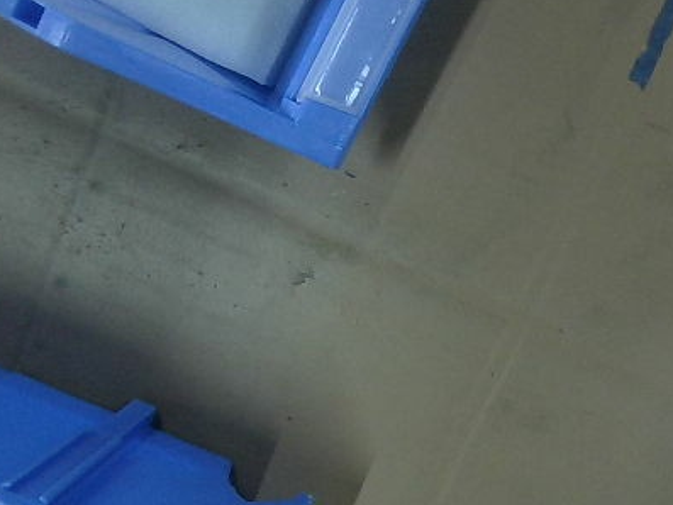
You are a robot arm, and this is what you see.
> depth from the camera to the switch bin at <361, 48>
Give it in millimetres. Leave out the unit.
344
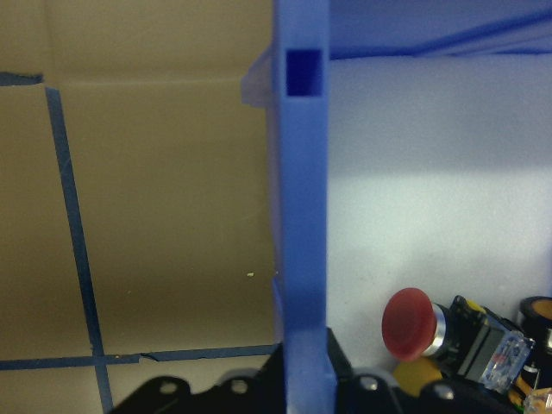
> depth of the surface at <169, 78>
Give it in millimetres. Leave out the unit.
296
